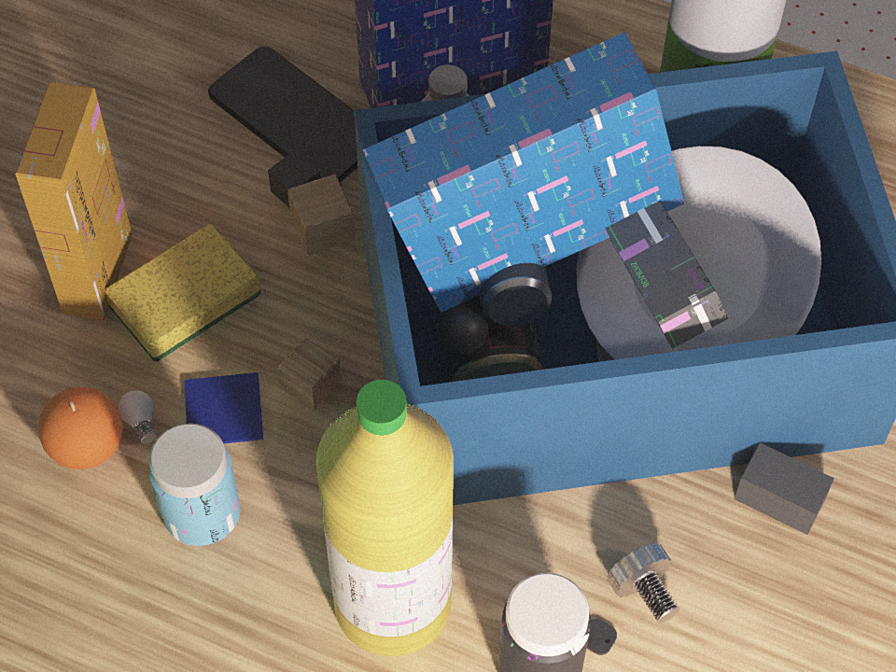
Question: How far does the camera sit from the bottle at (387,521) (m)?
Answer: Approx. 1.14m.

Question: Quick one: depth of the spot at (577,233) (m)?
Answer: Approx. 1.35m.

Question: Which one is less deep in the scene, the cube at (291,175) or the jar at (194,484)?
Answer: The jar.

Question: Kindly provide the distance between the spot at (432,6) and the cube at (291,175). Measure in m.
Answer: Approx. 0.19m.

Question: How far away does the bolt at (645,580) sit from the point where this was shot (m)?
Answer: Approx. 1.34m.

